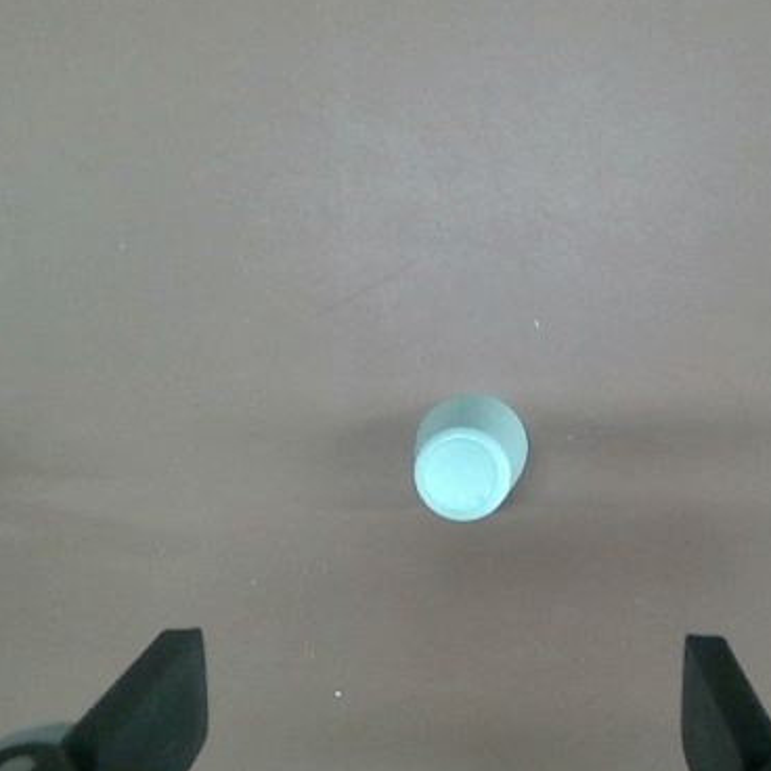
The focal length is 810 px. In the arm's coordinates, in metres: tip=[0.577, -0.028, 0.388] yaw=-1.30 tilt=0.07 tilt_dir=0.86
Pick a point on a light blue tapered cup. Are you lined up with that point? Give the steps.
Light blue tapered cup: at (470, 438)
Spot straight below the gripper: (504, 417)
Gap right in the picture ≈ -0.018 m
Gap up in the picture ≈ -0.005 m
Picture right, in the arm's axes = (cos(yaw), sin(yaw)) = (cos(-1.30), sin(-1.30)) = (0.267, -0.964)
Picture up, in the arm's axes = (-sin(yaw), cos(yaw)) = (0.964, 0.267)
Move = gap right × picture right + gap up × picture up = -0.018 × (0.267, -0.964) + (-0.005) × (0.964, 0.267) = (-0.010, 0.016) m
Goal = tip + move = (0.577, -0.028) + (-0.010, 0.016) = (0.567, -0.012) m
Distance to move = √((-0.010)² + 0.016²) = 0.019 m
Lined up (within 0.02 m)? 0.019 < 0.02, so yes
